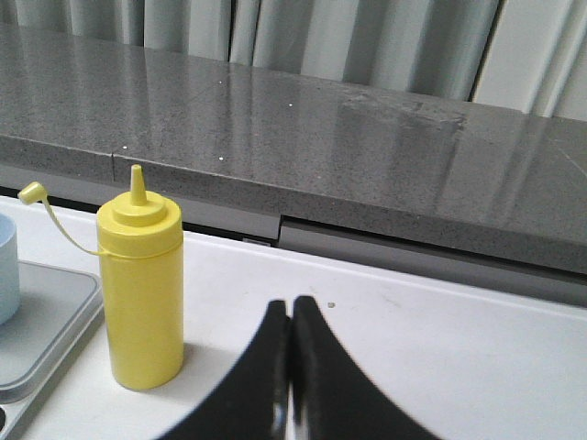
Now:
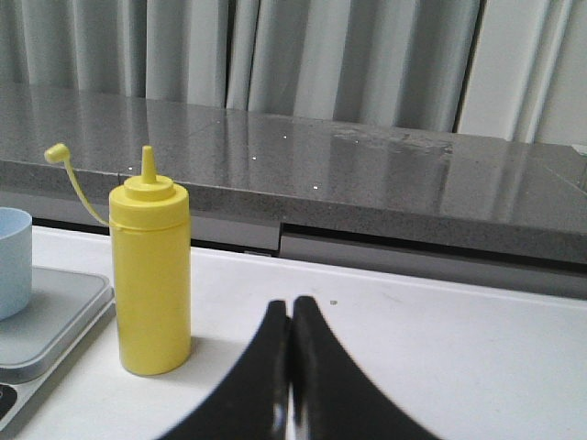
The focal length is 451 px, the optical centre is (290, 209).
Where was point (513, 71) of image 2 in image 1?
[539, 38]
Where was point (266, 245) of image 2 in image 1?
[265, 233]
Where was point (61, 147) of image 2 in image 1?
[38, 188]
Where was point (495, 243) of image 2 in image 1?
[503, 249]
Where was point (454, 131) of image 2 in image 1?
[471, 98]
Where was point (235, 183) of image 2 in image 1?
[235, 170]
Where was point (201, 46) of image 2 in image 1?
out of view
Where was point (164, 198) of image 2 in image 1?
[155, 222]
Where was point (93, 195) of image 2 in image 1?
[85, 175]
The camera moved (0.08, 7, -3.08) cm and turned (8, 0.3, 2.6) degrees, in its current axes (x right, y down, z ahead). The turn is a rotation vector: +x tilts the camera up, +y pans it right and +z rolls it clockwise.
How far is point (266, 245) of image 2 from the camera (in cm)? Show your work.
In image 1: (265, 233)
Lens distortion: small
With the camera's turn undone = (265, 233) rotated by (-8, -0.3, -2.6) degrees = (265, 298)
Disparity in y = 298 - 245 = 53 px
Pixels from centre = 298 - 209 = 89 px
Depth = (focal length · move down - pixels from centre · move ahead) / disparity = (451 · 7 - 89 · (-3.08)) / 53 = (3157 - (-274.12)) / 53 = 3431.12 / 53 = 64.7 cm
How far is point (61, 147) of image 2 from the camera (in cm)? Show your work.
In image 1: (38, 188)
Lens distortion: small
With the camera's turn undone = (38, 188) rotated by (-8, -0.3, -2.6) degrees = (34, 263)
Disparity in y = 263 - 147 = 116 px
Pixels from centre = 263 - 209 = 54 px
Depth = (focal length · move down - pixels from centre · move ahead) / disparity = (451 · 7 - 54 · (-3.08)) / 116 = (3157 - (-166.32)) / 116 = 3323.32 / 116 = 28.6 cm
